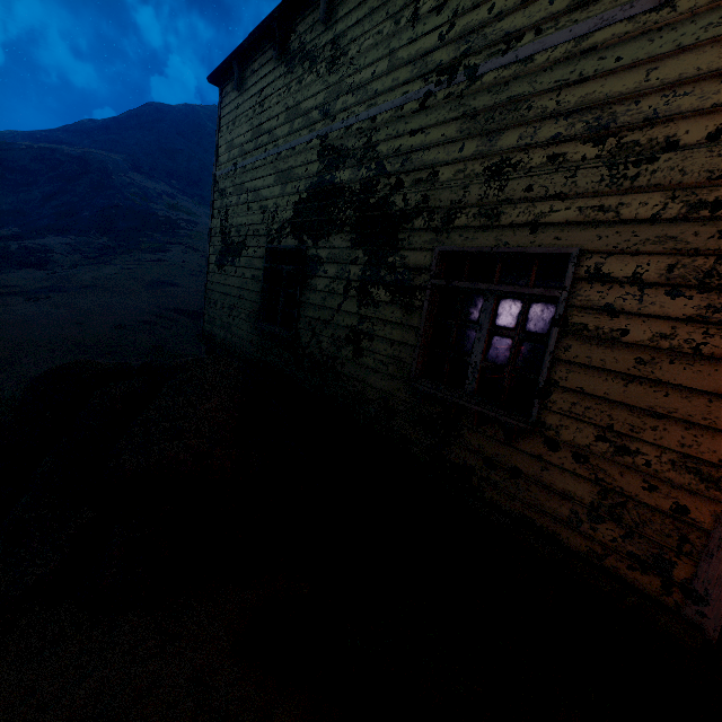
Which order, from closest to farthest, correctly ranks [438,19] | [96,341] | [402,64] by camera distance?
[438,19], [402,64], [96,341]

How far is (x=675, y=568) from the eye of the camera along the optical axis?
7.88ft

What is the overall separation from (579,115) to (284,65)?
5602 millimetres

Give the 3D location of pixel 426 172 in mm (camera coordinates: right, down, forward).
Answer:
(725, -2076, 3967)

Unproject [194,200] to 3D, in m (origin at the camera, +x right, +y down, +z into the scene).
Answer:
(-15.63, -15.10, 33.91)

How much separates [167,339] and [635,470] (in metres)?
13.5

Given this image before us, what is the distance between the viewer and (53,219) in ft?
79.6

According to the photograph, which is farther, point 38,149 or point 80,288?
point 38,149

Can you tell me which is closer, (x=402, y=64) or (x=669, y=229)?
(x=669, y=229)

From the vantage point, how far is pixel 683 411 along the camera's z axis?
93.2 inches

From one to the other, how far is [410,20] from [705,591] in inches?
231

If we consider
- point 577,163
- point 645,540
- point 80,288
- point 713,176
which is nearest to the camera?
point 713,176

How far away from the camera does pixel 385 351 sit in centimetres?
443

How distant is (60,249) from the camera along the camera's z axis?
66.7ft

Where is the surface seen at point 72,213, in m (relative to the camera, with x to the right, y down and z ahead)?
(-19.72, -10.07, 24.70)

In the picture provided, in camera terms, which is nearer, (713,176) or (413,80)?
(713,176)

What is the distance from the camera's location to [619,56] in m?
2.63

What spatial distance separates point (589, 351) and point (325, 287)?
3603mm

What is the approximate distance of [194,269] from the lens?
19.3 metres

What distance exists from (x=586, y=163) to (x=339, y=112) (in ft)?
12.1

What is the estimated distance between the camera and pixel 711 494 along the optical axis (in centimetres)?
226

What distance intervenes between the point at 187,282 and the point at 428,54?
16.4 meters

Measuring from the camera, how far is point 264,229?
22.5ft
